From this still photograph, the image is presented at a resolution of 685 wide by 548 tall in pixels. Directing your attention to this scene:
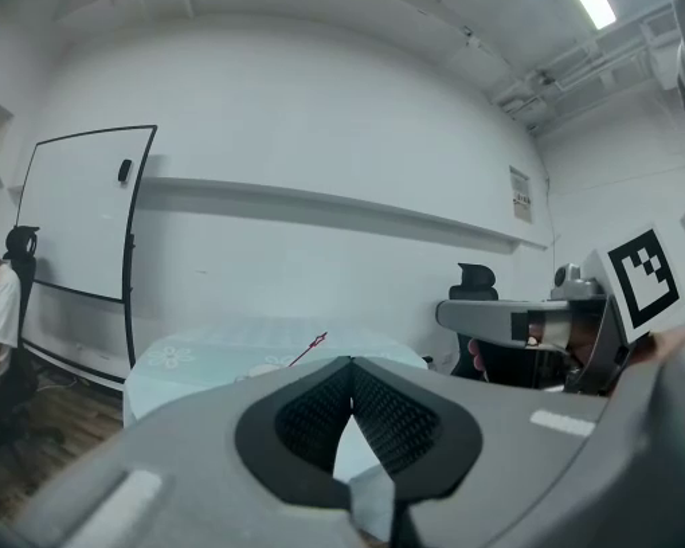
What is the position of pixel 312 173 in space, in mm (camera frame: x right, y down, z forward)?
(-181, -585, 1100)

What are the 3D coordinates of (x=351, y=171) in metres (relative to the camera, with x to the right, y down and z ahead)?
(0.051, -0.637, 1.162)

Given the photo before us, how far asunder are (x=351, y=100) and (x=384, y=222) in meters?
0.926

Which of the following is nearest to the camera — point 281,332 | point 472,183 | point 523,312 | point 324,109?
point 523,312

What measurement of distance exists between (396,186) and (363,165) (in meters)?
0.263

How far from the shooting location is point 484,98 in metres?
1.556

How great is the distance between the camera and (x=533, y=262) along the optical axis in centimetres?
184.1

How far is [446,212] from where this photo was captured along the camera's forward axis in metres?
1.368

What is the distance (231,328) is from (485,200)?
2.113 meters

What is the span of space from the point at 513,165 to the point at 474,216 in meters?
1.115

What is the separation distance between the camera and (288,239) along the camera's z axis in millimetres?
1239

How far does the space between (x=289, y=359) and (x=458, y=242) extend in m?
1.609

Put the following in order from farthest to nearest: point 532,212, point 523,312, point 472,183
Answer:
point 532,212
point 472,183
point 523,312

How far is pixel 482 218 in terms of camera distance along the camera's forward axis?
58.43 inches

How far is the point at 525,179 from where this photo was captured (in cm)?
173.5

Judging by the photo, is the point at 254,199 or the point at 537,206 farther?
the point at 537,206

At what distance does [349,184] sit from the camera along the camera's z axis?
45.80 inches

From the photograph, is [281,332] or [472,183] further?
[472,183]

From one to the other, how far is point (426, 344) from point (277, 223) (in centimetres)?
144.5

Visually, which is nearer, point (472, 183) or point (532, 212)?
point (472, 183)

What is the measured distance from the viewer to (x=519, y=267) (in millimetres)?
1800

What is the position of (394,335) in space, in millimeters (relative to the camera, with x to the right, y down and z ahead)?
(381, 459, 1455)

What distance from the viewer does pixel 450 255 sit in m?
1.577
